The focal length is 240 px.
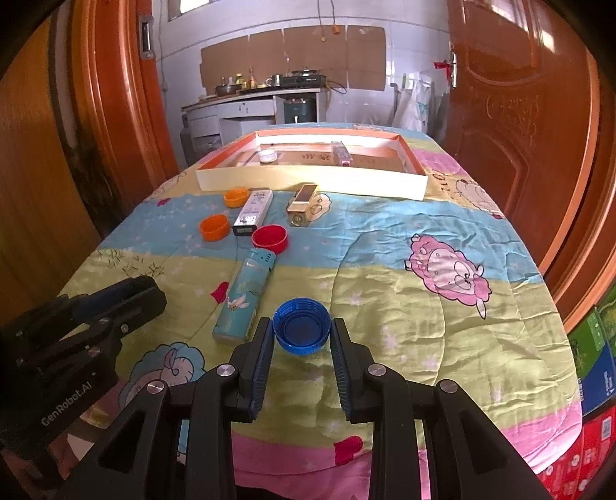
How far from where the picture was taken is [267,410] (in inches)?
4.18

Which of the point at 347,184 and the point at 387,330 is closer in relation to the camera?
the point at 387,330

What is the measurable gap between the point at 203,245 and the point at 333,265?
0.125m

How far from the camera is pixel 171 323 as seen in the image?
0.150 meters

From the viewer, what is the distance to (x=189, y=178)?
350 mm

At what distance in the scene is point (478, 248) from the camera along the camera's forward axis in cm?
18.8

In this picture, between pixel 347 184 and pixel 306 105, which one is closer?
pixel 347 184

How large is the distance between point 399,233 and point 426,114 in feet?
4.963

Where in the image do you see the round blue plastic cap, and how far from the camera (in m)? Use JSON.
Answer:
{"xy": [302, 331], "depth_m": 0.125}

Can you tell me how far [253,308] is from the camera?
5.82 inches

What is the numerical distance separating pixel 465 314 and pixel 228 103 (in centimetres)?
201.1

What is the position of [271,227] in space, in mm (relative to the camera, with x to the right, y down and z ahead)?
(-29, -32, 209)

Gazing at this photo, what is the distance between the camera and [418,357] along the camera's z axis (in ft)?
0.398

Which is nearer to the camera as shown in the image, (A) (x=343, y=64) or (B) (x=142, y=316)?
(B) (x=142, y=316)

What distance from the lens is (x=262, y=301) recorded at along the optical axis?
0.527 feet

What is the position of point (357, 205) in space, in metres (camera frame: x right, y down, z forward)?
(0.058, -0.062, 0.246)

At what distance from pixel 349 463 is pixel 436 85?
2.368 m

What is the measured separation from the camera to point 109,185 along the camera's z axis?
25.5 centimetres
